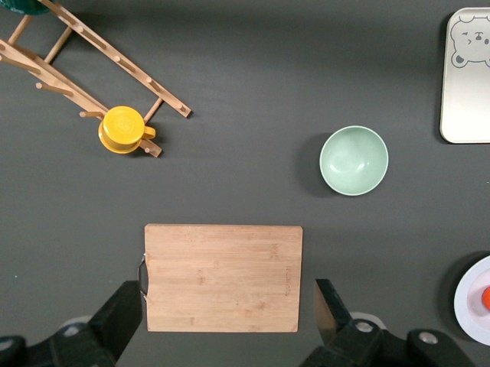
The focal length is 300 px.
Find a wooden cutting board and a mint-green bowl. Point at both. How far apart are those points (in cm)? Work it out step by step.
Wooden cutting board: at (220, 278), depth ≈ 63.6 cm
Mint-green bowl: at (354, 153), depth ≈ 61.1 cm
Offset in the image plane ≈ 38.7 cm
Depth offset = 63.6 - 61.1 = 2.5 cm
Distance = sqrt(offset in the image plane^2 + depth offset^2) = sqrt(38.7^2 + 2.5^2) = 38.8 cm
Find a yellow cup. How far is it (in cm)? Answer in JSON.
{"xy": [123, 129], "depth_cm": 50.0}
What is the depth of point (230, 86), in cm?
60.1
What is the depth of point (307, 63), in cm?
60.0
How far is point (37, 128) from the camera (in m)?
0.60
